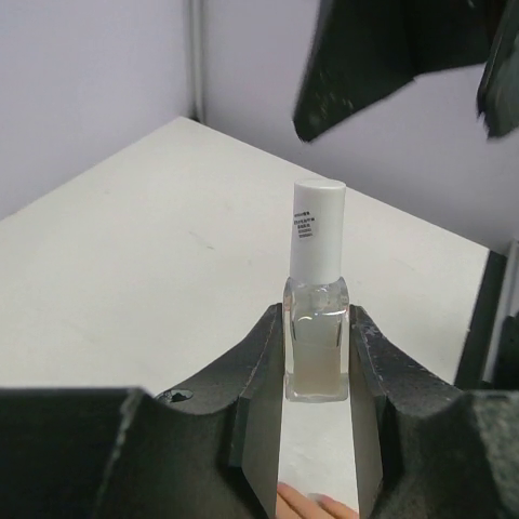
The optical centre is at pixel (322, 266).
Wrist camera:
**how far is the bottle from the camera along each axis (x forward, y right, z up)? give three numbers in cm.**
(12.8, -0.1, -1.1)

